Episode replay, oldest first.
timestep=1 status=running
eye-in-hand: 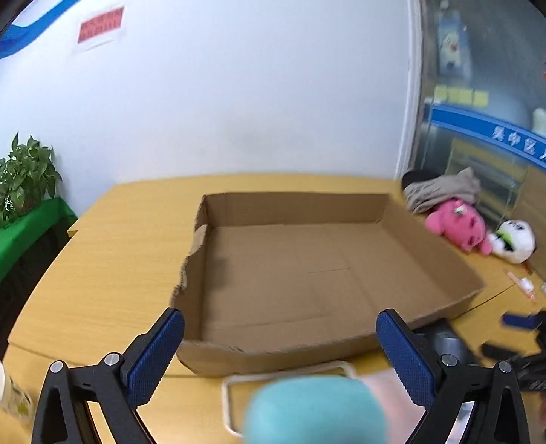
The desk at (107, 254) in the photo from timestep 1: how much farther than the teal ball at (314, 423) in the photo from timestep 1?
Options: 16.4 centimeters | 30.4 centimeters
30.4 centimeters
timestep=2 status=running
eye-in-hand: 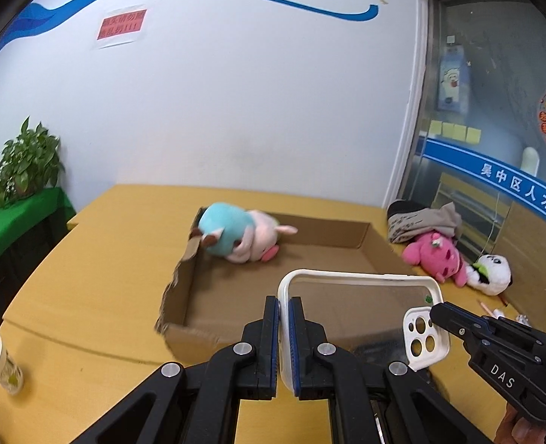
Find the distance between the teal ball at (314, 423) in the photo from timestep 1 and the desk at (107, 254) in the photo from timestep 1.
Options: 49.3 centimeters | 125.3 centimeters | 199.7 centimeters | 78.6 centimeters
49.3 centimeters
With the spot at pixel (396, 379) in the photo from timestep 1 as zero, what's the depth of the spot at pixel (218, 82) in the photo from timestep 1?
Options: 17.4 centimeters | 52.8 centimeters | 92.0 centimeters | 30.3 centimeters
52.8 centimeters
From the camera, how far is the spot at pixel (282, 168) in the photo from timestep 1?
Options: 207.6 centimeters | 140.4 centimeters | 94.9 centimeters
94.9 centimeters
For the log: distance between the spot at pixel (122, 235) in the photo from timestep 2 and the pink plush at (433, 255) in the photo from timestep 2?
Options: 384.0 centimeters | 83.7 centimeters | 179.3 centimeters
83.7 centimeters
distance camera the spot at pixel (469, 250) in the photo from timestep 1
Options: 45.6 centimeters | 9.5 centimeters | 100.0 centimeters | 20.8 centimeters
45.6 centimeters
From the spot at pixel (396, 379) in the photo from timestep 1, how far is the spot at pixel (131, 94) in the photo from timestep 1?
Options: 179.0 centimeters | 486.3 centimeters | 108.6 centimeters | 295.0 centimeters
108.6 centimeters
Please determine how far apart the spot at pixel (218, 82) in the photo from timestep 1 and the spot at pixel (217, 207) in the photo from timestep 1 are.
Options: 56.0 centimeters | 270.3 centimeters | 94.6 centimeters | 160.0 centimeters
56.0 centimeters
